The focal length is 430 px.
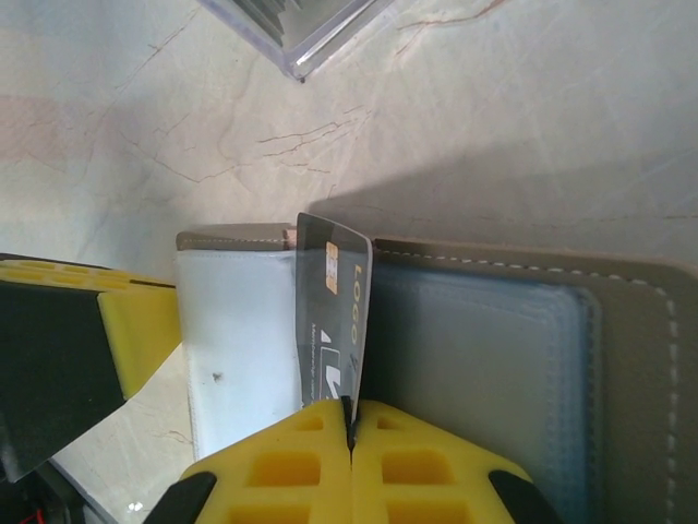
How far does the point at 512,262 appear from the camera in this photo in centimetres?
7.2

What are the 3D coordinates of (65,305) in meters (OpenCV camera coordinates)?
(-0.078, 0.012, 0.119)

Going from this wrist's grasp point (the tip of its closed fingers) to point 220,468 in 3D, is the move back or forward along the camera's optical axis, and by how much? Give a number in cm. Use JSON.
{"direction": "back", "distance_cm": 2.9}

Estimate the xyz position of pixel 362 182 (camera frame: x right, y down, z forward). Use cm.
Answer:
(0.5, -2.0, 10.9)

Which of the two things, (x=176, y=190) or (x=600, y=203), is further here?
(x=176, y=190)

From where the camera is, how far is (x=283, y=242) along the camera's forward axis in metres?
0.13

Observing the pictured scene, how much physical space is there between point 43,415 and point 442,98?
13.5 centimetres

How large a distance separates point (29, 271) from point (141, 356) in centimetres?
4.3

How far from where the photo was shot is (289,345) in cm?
12.8

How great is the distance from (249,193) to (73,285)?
0.06 m

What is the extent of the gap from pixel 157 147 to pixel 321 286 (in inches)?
4.06

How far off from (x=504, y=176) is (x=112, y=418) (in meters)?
0.26

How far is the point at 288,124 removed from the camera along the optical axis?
0.12 meters

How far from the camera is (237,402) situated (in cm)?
14.4

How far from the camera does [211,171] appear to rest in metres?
0.15

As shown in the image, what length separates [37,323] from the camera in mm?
115

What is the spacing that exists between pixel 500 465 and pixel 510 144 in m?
0.06

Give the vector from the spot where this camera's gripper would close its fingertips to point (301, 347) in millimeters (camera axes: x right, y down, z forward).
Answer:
(-13, -11, 29)

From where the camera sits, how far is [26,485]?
35.0cm

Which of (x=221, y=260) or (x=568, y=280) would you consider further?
(x=221, y=260)

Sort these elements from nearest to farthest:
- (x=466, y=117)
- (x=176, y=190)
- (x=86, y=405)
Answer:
(x=466, y=117) < (x=86, y=405) < (x=176, y=190)

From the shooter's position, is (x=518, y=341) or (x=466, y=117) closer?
(x=518, y=341)

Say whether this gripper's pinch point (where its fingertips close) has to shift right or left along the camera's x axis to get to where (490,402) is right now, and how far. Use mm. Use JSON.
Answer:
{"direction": "right", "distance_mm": 23}

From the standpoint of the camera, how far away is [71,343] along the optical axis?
0.399 ft

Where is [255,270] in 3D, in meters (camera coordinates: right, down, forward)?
(-0.027, 0.002, 0.133)

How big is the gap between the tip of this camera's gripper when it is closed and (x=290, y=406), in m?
0.04

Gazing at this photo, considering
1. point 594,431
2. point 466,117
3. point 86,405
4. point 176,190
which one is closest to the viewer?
point 594,431
